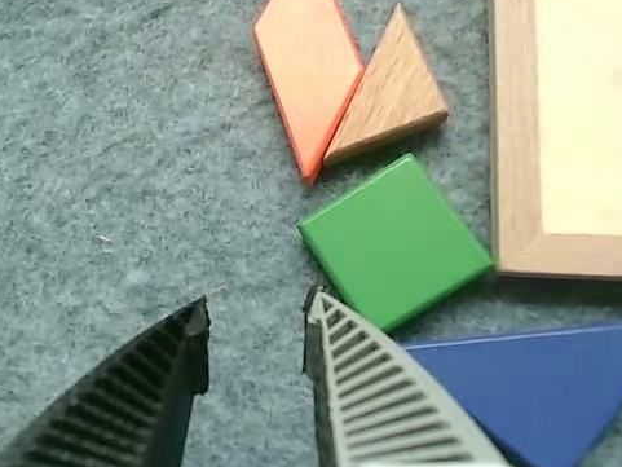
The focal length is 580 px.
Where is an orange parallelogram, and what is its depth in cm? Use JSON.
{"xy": [305, 43], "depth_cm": 16.3}
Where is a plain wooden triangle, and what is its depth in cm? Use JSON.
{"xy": [397, 101], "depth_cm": 15.3}
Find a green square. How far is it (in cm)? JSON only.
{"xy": [391, 243], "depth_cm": 14.6}
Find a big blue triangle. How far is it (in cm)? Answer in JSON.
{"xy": [543, 391], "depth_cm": 13.1}
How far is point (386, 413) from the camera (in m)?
0.086
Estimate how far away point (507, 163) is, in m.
0.148
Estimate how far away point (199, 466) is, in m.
0.153
